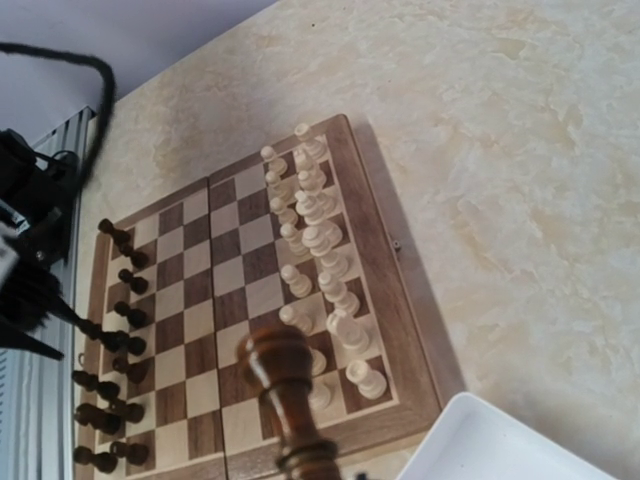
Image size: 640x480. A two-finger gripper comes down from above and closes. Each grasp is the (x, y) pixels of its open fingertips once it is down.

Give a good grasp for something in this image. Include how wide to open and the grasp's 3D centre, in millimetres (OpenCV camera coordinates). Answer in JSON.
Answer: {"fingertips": [[316, 358], [392, 314]], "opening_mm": 56, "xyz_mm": [24, 61, 317]}

